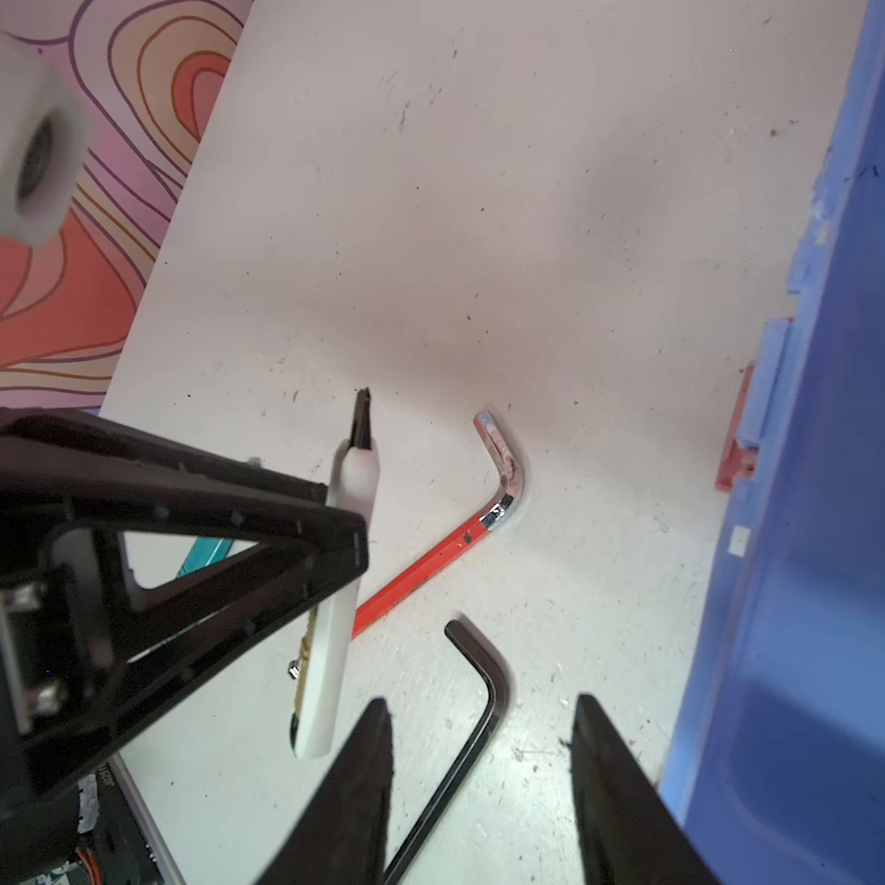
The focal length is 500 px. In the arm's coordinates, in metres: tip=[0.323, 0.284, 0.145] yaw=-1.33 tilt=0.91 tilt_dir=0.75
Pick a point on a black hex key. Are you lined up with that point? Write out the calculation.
Black hex key: at (495, 690)
Going straight down, the gripper lands at: (639, 658)
Offset right in the picture ≈ -0.063 m
Offset up in the picture ≈ -0.014 m
Picture right, in the arm's axes = (cos(yaw), sin(yaw)) = (cos(-1.33), sin(-1.33)) = (0.238, -0.971)
Picture up, in the arm's axes = (-sin(yaw), cos(yaw)) = (0.971, 0.238)
Move = offset right × picture right + offset up × picture up = -0.063 × (0.238, -0.971) + (-0.014) × (0.971, 0.238) = (-0.029, 0.058) m
New position = tip + move = (0.323, 0.284) + (-0.029, 0.058) = (0.294, 0.342) m
Length of the move = √((-0.029)² + 0.058²) = 0.065 m
Lined up (within 0.02 m)? 0.065 ≥ 0.02, so no
